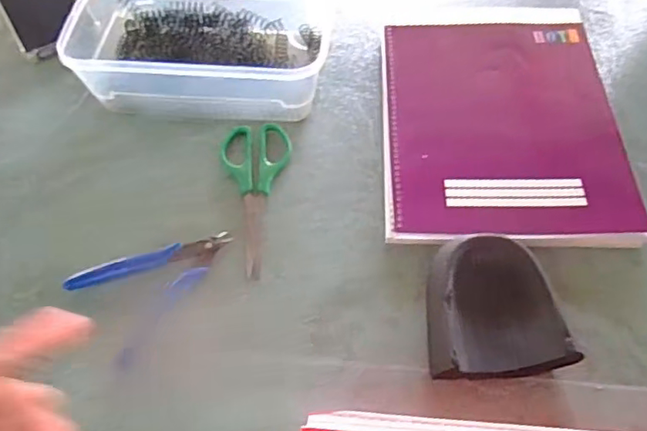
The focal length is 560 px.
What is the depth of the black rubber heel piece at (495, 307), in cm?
39.4
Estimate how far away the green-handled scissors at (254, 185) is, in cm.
46.2
